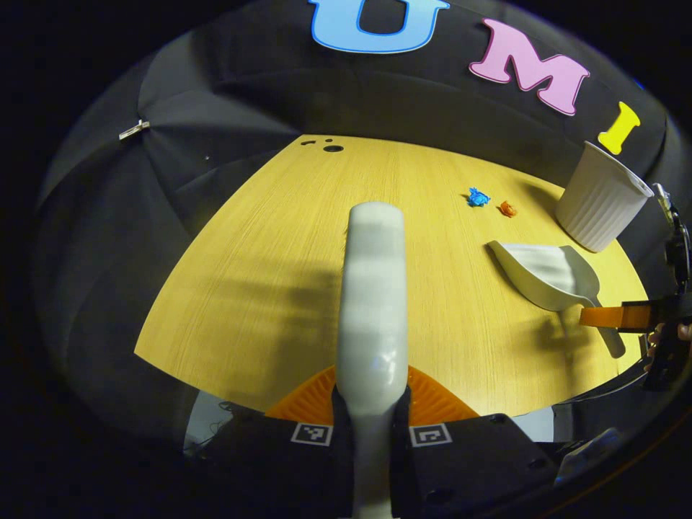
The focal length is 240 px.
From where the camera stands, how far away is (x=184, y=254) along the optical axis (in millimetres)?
297

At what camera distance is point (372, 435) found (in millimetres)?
77

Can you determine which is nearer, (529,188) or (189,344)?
(189,344)

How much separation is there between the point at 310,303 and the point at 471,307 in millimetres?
195

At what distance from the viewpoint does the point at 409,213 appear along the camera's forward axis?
36.7cm

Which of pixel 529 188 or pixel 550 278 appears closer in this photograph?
pixel 550 278

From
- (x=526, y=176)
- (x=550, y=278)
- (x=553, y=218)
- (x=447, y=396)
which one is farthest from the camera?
(x=526, y=176)

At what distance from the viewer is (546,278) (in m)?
0.272

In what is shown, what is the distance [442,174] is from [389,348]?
1.686 feet

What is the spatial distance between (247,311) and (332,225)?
0.593 feet

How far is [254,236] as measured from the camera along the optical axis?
316 millimetres

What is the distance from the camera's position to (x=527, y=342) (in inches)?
8.12

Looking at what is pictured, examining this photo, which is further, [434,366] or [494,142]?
[494,142]

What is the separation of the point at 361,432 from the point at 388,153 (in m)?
0.629

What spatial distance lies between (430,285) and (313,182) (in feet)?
0.996

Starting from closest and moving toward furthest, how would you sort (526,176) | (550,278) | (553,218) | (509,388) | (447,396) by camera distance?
1. (447,396)
2. (509,388)
3. (550,278)
4. (553,218)
5. (526,176)

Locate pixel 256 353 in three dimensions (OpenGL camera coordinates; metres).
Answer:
(-0.095, -0.109, -0.209)

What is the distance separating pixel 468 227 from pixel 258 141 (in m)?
0.635

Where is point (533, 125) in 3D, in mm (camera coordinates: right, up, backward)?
(530, 462, -389)

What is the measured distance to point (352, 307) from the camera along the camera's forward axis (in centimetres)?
11.1

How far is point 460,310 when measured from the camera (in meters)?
0.246

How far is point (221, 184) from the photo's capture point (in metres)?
0.582

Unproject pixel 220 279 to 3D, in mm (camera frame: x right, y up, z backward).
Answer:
(-165, -28, -268)
